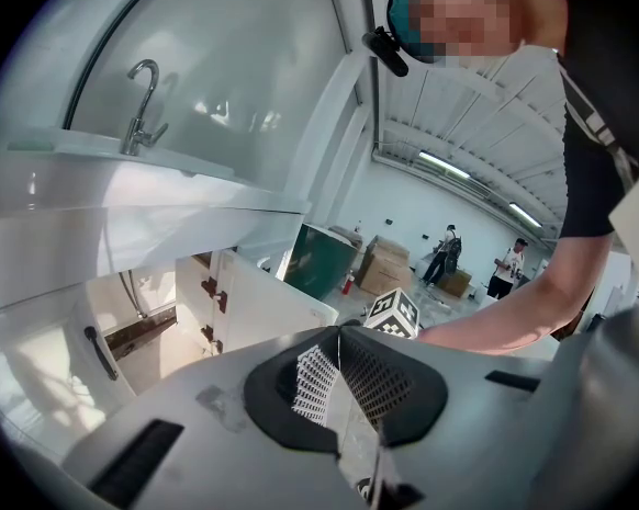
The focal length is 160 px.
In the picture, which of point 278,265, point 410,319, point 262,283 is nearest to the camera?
point 410,319

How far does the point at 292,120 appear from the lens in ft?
3.570

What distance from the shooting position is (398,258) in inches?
79.07

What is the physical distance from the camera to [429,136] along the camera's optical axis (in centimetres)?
244.6

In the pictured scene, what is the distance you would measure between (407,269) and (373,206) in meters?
2.858

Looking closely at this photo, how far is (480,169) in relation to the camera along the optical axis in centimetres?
222.9

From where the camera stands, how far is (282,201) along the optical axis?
44.0 cm

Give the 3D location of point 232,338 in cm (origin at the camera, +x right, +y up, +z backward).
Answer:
(-22.5, -21.5, -38.3)

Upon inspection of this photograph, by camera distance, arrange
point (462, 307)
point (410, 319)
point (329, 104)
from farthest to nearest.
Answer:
point (462, 307) > point (329, 104) > point (410, 319)

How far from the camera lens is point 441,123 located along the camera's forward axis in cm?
192.2

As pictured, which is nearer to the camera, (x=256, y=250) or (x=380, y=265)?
(x=256, y=250)

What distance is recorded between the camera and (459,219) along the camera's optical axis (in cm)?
357.9

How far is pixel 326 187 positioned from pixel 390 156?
112.84 inches

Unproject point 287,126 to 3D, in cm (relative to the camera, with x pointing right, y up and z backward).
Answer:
(-26.9, 99.0, -107.9)

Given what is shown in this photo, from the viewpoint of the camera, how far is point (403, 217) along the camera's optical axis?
13.244 feet

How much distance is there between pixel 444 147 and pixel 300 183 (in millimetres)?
3174

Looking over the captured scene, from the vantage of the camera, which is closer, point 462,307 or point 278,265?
point 278,265

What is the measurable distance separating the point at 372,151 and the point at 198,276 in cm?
478.9

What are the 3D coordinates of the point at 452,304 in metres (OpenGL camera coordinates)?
(2.517, -0.986, -2.554)

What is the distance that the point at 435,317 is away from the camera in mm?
1875

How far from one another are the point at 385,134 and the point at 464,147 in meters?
1.772

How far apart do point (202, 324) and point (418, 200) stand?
4833mm

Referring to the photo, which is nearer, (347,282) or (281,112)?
(281,112)
